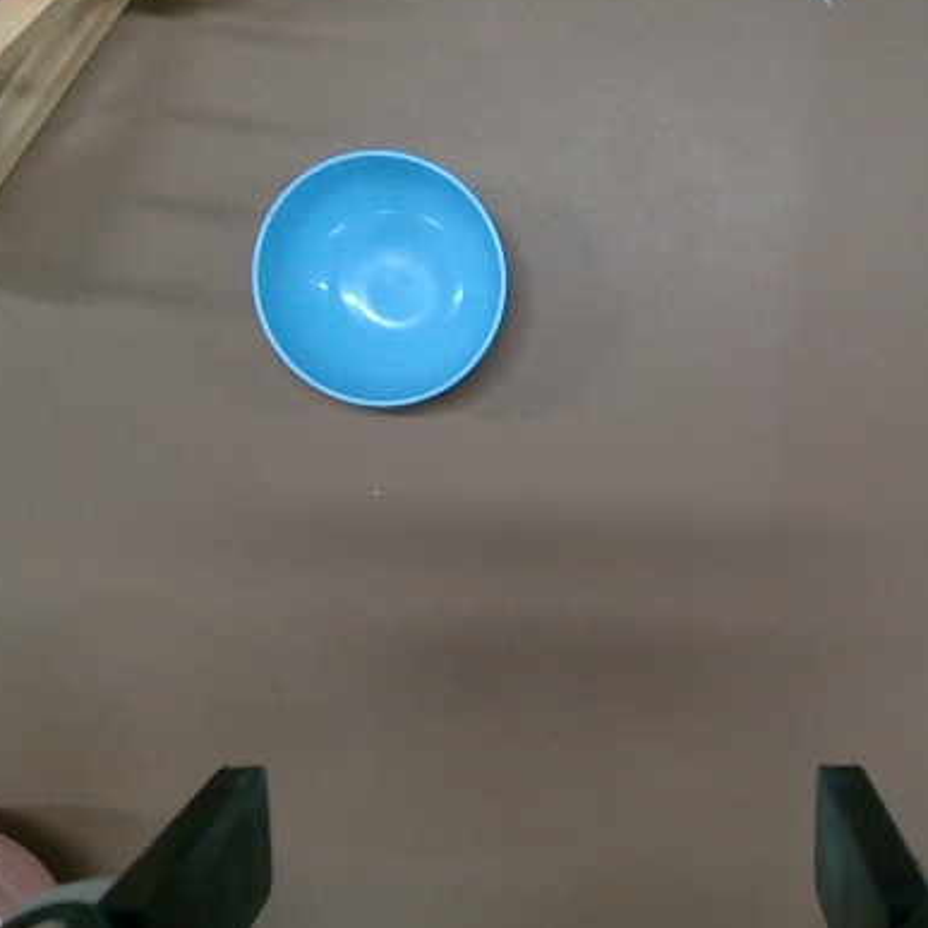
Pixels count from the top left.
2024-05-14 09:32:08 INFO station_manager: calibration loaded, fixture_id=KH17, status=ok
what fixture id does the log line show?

the fixture id in the log is KH17.

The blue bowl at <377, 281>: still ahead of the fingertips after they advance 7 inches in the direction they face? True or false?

True

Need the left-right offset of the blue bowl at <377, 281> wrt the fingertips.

Left: 4.7 inches

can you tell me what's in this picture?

a blue bowl sits on a plain brownish surface, with dark gripper fingers at the bottom, a piece of light wood in the top left corner and something pinkish partly in view at the bottom left.

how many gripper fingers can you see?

two

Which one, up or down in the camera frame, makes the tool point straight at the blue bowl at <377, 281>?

Up

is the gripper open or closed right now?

it's open

